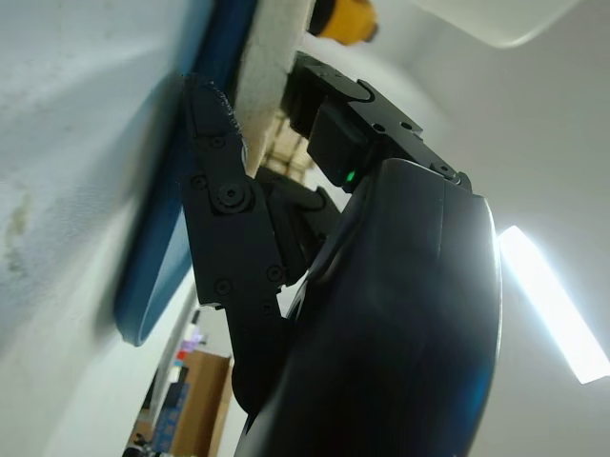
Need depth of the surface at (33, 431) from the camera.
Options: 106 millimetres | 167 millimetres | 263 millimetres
106 millimetres
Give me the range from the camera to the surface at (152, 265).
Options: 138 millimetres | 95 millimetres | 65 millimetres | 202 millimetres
138 millimetres
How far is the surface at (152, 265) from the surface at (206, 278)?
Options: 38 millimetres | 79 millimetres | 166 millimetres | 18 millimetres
79 millimetres
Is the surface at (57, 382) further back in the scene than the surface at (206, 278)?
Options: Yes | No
Yes
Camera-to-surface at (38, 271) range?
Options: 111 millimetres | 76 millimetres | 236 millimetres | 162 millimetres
76 millimetres
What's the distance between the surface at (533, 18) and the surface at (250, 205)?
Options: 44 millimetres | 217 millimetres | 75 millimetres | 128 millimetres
217 millimetres
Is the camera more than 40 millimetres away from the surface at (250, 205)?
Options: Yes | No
Yes
